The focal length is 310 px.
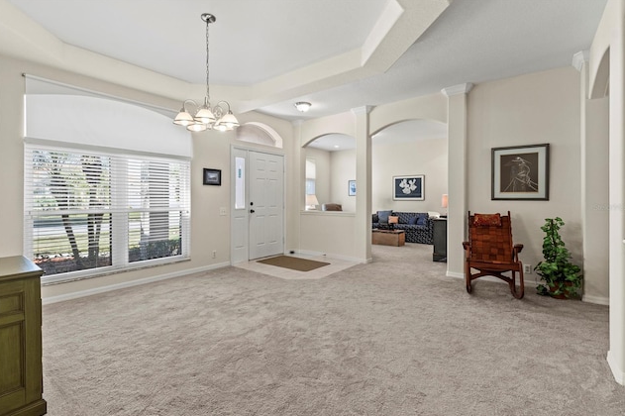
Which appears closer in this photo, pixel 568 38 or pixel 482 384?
pixel 482 384

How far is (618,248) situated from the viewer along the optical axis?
2073 mm

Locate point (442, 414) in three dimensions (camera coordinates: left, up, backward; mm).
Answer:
(-711, -1133, -1697)

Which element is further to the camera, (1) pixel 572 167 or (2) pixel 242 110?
(2) pixel 242 110

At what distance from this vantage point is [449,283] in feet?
14.0

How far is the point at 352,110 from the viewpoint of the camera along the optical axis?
5671 millimetres

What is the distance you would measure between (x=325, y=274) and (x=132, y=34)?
3.83 meters

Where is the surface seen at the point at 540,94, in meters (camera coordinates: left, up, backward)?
(-2.94, 1.47, -3.99)

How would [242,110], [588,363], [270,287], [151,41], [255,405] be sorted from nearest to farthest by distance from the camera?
1. [255,405]
2. [588,363]
3. [151,41]
4. [270,287]
5. [242,110]

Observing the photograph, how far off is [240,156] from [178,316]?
3218 mm

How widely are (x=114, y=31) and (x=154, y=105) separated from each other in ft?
4.31

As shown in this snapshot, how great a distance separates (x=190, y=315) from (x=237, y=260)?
2.43 m

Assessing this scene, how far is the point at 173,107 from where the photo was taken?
4569 mm

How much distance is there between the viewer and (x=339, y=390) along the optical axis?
1.91 metres

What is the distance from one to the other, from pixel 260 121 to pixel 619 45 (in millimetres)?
4854

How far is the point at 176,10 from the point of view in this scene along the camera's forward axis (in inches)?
107

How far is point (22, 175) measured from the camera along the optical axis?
10.7 feet

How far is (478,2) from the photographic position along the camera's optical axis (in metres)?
2.54

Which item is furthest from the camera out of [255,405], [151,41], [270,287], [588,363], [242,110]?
[242,110]

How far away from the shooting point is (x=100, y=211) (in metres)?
3.90

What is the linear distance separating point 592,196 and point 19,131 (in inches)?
247

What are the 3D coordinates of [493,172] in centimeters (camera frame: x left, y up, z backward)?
(-255, 49, -434)
